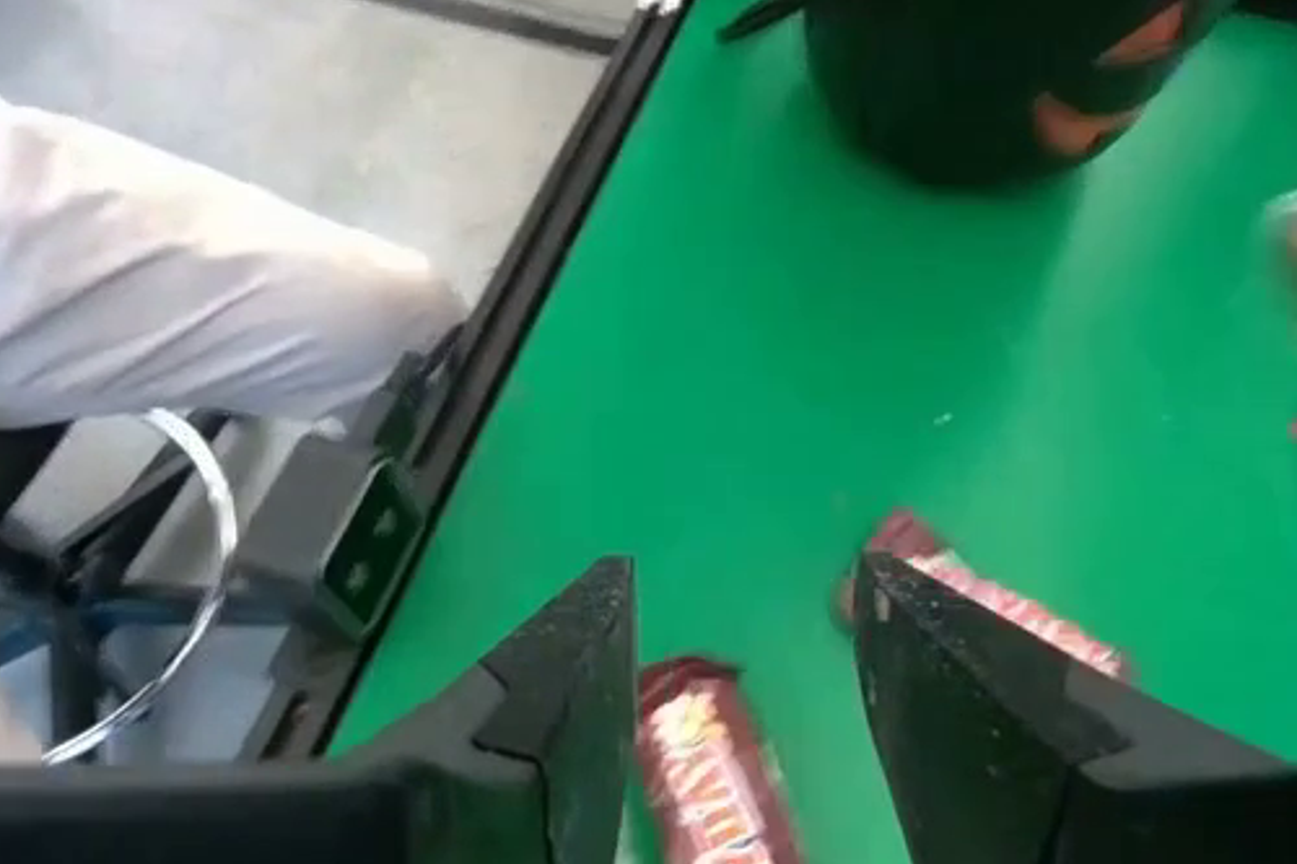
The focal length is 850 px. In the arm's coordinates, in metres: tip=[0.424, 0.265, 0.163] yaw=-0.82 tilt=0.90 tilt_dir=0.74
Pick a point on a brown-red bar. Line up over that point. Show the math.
Brown-red bar: at (717, 803)
Where the gripper would land: (691, 793)
Gap right in the picture: about 0.007 m
Gap up in the picture: about -0.003 m
Picture right, in the arm's axes = (cos(yaw), sin(yaw)) = (cos(-0.82), sin(-0.82)) = (0.682, -0.731)
Picture up, in the arm's axes = (-sin(yaw), cos(yaw)) = (0.731, 0.682)
Move = gap right * picture right + gap up * picture up = 0.007 * (0.682, -0.731) + (-0.003) * (0.731, 0.682) = (0.003, -0.007) m
New position = tip + move = (0.424, 0.265) + (0.003, -0.007) = (0.427, 0.258) m
Length of the move = sqrt(0.003^2 + (-0.007)^2) = 0.008 m
Lined up to begin with (within 0.02 m)? 0.008 < 0.02, so yes
